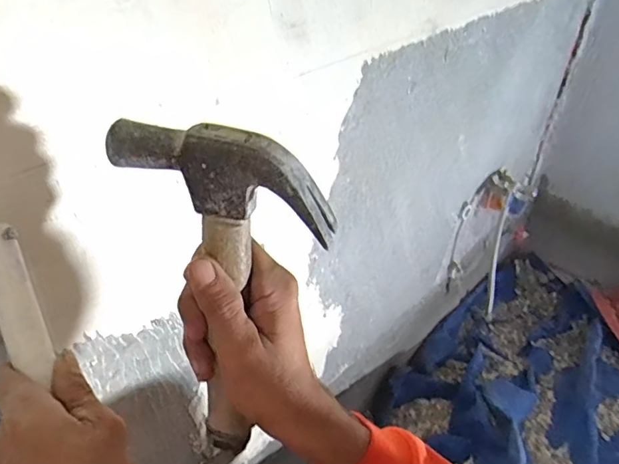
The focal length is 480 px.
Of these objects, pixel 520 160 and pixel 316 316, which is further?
pixel 520 160

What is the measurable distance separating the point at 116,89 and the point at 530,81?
1043 millimetres

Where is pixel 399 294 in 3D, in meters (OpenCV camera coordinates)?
(0.197, 0.137, 1.076)

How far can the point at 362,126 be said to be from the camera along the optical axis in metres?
0.690

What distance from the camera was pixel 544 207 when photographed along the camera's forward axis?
152.2cm

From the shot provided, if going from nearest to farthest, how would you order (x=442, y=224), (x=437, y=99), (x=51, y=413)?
(x=51, y=413) → (x=437, y=99) → (x=442, y=224)

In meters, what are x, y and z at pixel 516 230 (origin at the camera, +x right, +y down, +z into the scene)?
(0.642, -0.005, 1.529)

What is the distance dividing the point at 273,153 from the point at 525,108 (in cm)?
114.4

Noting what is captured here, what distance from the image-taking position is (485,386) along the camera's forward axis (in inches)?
48.05

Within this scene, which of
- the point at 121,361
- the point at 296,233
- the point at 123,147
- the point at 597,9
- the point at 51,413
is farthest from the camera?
the point at 597,9

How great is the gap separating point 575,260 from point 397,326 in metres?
0.825

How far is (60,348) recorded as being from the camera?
444 mm

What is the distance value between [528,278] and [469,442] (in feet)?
2.218

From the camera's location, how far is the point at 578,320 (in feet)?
4.719

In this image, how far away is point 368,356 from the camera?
106.1cm

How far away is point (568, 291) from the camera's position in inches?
60.25

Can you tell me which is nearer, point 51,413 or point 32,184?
point 51,413

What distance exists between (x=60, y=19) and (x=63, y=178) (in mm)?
120

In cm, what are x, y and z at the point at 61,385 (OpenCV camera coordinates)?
(-16.3, 10.1, 31.0)

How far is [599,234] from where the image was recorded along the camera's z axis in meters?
1.520

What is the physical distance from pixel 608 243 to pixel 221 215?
158.8cm

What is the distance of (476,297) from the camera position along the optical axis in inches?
57.05

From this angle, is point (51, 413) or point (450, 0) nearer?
point (51, 413)
